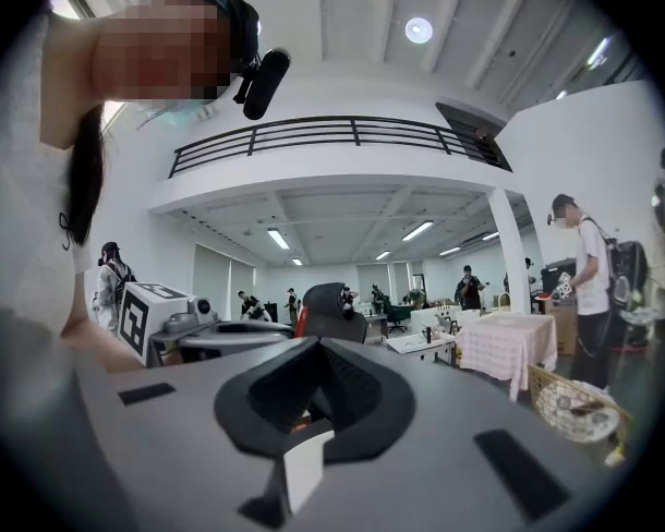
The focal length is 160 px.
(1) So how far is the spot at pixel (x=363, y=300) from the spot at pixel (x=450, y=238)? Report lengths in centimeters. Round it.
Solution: about 330 cm
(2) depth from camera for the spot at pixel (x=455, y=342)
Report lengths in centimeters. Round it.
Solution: about 134 cm
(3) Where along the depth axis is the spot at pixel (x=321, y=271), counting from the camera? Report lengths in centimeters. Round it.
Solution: about 484 cm
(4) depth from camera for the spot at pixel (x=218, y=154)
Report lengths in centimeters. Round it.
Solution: about 188 cm
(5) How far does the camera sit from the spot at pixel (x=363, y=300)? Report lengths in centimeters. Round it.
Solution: about 449 cm
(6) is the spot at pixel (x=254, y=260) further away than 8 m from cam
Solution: no
